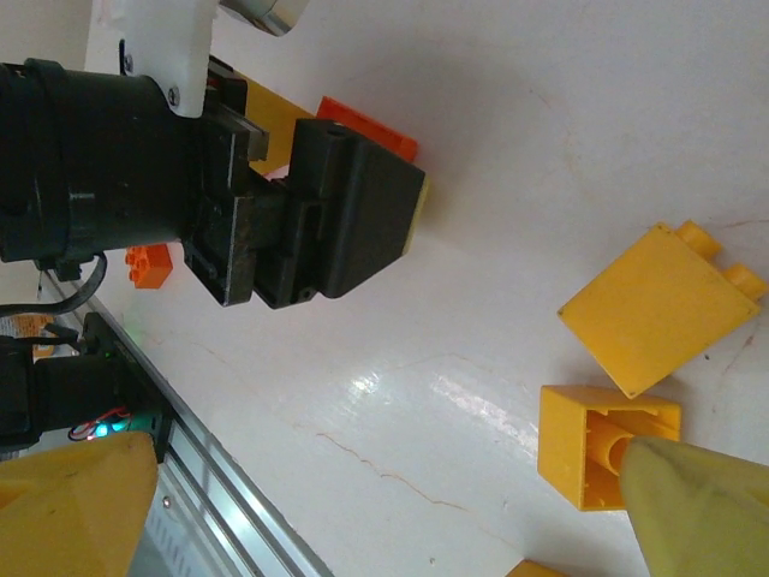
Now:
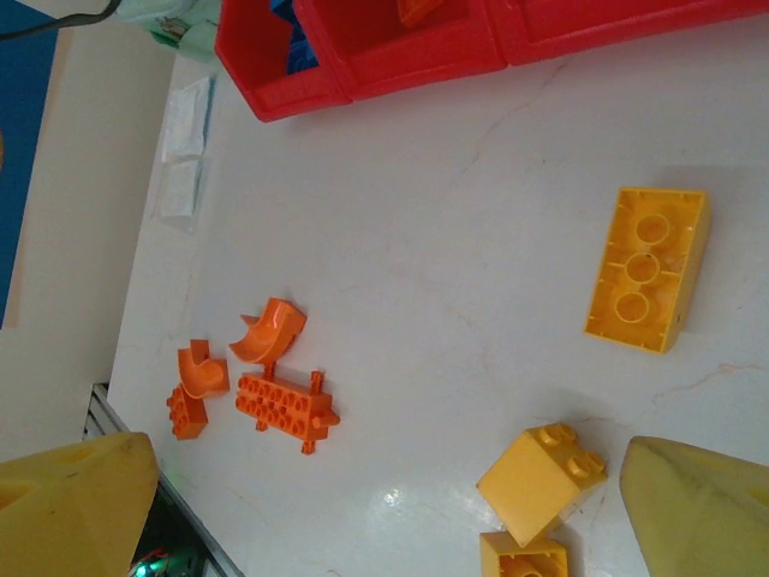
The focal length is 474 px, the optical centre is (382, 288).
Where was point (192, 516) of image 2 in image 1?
[157, 376]
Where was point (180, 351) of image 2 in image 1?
hidden
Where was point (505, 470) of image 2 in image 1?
[613, 286]
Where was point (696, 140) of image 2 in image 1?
out of view
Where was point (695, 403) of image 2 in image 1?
out of view
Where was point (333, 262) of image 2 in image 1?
[338, 42]
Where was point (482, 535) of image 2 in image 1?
[546, 388]
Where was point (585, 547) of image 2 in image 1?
[706, 404]
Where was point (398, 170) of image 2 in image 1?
out of view
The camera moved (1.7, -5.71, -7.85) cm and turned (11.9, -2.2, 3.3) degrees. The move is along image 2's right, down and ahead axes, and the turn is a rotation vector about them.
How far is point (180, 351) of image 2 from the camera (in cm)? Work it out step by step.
Same point in image 1: hidden, so can't triangulate
Depth ≈ 48.4 cm
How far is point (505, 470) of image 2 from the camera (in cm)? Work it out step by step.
Same point in image 1: (613, 286)
Lens distortion: small
Corrected for the turn = (613, 286) rotated by (-11.9, 2.2, -3.3) degrees = (643, 372)
Shift in x = 643 − 505 = 138 px
Pixels from centre = 643 − 382 = 261 px
Depth = (focal length × move right − pixels from centre × move ahead) ÷ shift = (474 × 1.7 − 261 × (-7.85)) ÷ 138 = (805.8 − (-2048.85)) ÷ 138 = 2854.65 ÷ 138 = 20.7 cm
